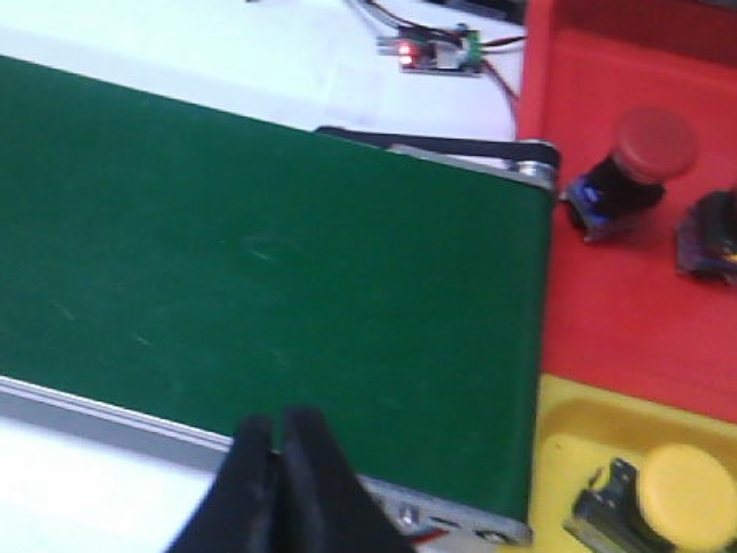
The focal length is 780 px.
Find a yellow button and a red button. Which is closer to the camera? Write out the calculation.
Yellow button: at (689, 502), depth ≈ 29.1 cm
Red button: at (654, 142), depth ≈ 36.1 cm
Compare the depths: 29.1 < 36.1
Closer: yellow button
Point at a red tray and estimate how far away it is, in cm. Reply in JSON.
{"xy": [640, 330], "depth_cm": 39.9}
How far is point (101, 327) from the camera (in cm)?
31.4
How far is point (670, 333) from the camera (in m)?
0.40
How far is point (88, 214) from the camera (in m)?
0.34
